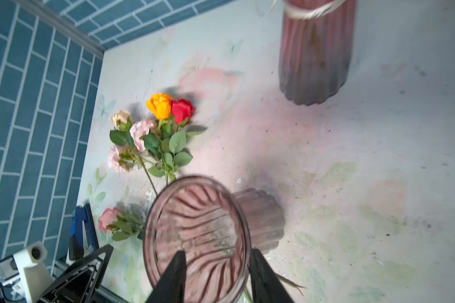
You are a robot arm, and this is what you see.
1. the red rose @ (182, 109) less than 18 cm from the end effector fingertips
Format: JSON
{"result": false}
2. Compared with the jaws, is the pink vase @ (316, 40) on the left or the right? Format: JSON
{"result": "right"}
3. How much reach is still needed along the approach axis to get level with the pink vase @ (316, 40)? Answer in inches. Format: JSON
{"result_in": 6.7}
